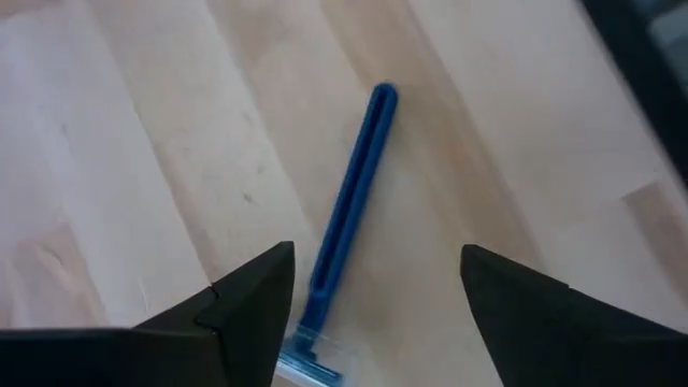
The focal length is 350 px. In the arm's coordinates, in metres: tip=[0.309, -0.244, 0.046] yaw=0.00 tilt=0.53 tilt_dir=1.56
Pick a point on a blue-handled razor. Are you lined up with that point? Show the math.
Blue-handled razor: at (349, 231)
Spot straight below the gripper: (375, 257)
Error right in the image ~ -0.009 m
Error up in the image ~ 0.009 m
Image right, in the arm's axes = (cos(yaw), sin(yaw)) = (cos(0.00), sin(0.00)) = (1.000, 0.000)
Image up, in the arm's axes = (-sin(yaw), cos(yaw)) = (0.000, 1.000)
Move = error right * image right + error up * image up = -0.009 * (1.000, 0.000) + 0.009 * (0.000, 1.000) = (-0.009, 0.009) m
Goal = tip + move = (0.309, -0.244) + (-0.009, 0.009) = (0.300, -0.235) m
Distance to move = sqrt((-0.009)**2 + 0.009**2) = 0.013 m
Lined up (within 0.02 m)? 0.013 < 0.02, so yes
